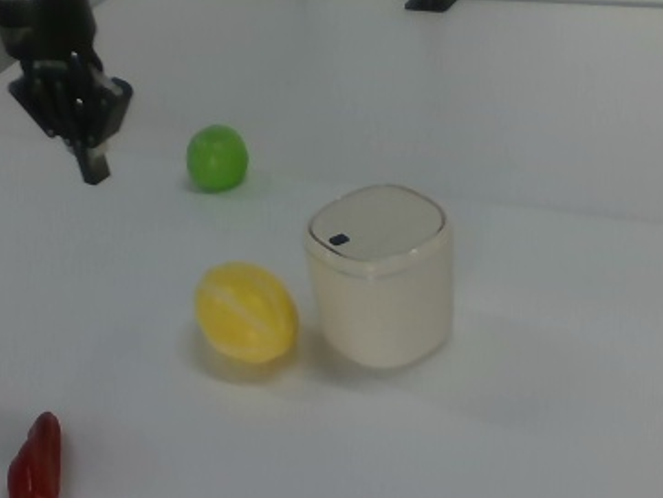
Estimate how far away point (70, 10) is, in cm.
85.5
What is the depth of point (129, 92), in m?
0.884
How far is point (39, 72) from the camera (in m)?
0.906
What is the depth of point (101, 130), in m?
0.898
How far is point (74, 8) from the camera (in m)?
0.857
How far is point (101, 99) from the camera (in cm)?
87.5
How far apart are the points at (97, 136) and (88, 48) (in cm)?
7.3
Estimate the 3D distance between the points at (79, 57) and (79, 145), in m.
0.086
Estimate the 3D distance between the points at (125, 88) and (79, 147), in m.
0.083
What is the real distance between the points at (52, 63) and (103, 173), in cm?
10.5
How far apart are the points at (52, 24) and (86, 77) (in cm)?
5.0
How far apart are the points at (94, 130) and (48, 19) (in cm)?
10.1
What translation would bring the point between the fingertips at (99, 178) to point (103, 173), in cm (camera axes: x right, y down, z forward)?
0.6, -0.4, -1.7
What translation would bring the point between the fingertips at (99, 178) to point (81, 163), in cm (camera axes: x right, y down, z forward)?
-1.3, -1.2, -1.6
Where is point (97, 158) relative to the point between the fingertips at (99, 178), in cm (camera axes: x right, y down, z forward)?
0.2, -1.6, -2.5
